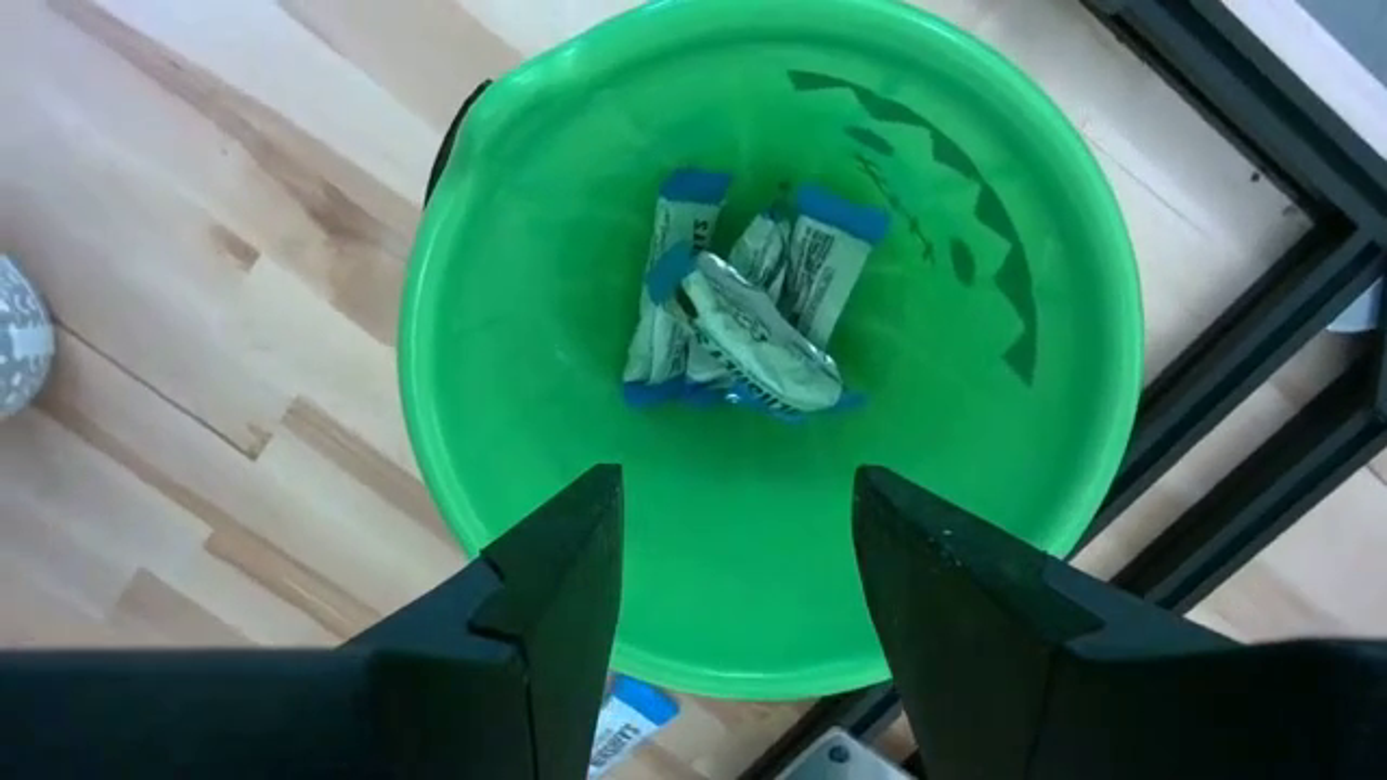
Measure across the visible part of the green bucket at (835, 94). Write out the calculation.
Real size ≈ 16.5 cm
Opposite edges: (399, 348), (1141, 348)
Size in pixels = 1141 - 399 = 742 px
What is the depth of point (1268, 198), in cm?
26.4
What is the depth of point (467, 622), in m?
0.06
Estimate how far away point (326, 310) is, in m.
0.30
